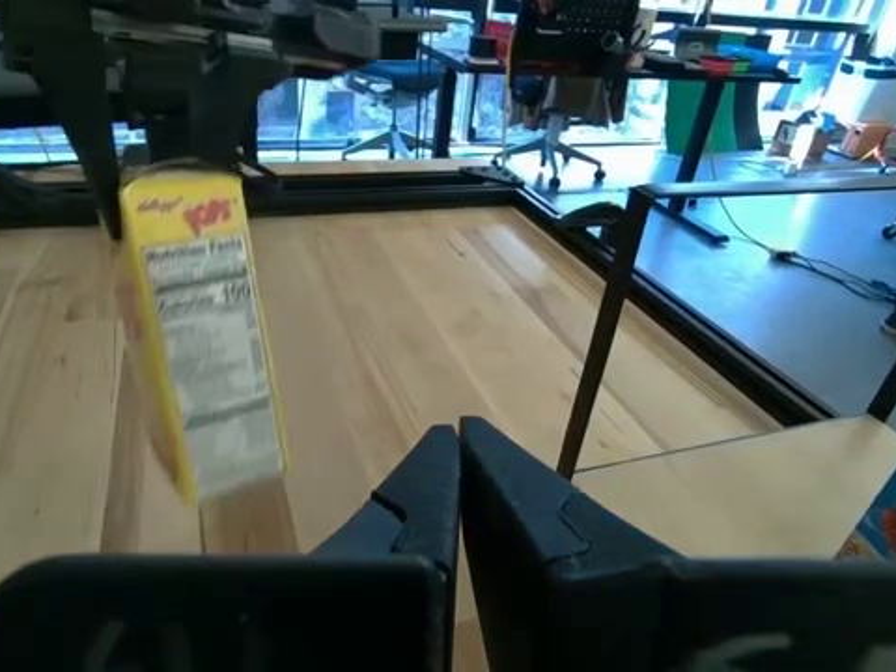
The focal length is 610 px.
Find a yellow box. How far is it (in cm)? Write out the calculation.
Location: (191, 310)
Edges: (167, 171), (221, 493)
Span in pixels = √((221 - 167)² + (493 - 171)²) = 326 px
True span ≈ 12.3 cm
Distance from the camera = focal length · true span / span in pixels = 610 · 12.3 / 326 = 23.0 cm
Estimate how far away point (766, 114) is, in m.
4.424
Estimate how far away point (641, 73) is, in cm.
246.4
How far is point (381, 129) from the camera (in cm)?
338.4
